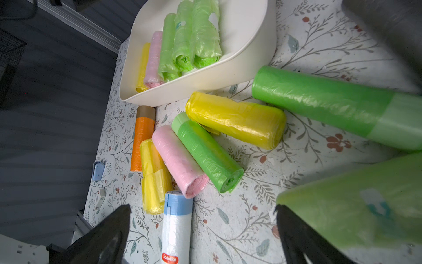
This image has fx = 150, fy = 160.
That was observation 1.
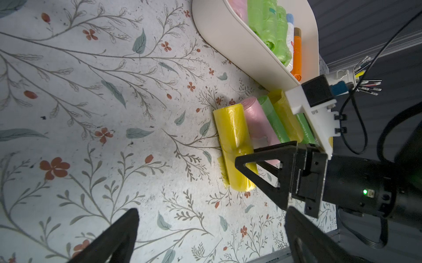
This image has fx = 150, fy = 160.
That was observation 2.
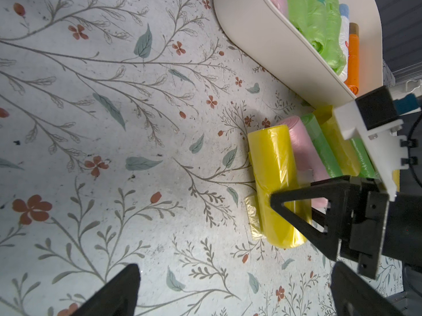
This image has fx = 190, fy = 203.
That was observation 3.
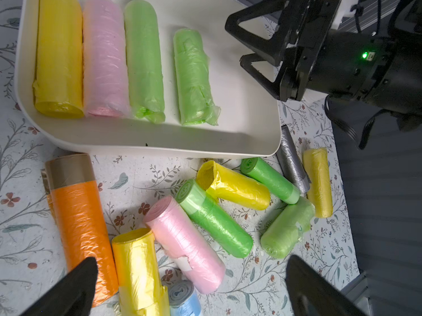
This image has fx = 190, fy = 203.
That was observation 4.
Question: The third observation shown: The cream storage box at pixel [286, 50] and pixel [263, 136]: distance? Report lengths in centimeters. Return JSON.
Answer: {"answer_cm": 11.5}

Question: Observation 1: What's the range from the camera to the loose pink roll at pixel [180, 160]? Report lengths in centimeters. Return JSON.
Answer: {"answer_cm": 23.7}

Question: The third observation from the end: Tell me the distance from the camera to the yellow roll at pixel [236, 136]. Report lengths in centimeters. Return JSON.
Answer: {"answer_cm": 22.4}

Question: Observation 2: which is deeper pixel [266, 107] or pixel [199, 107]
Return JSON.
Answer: {"answer": "pixel [266, 107]"}

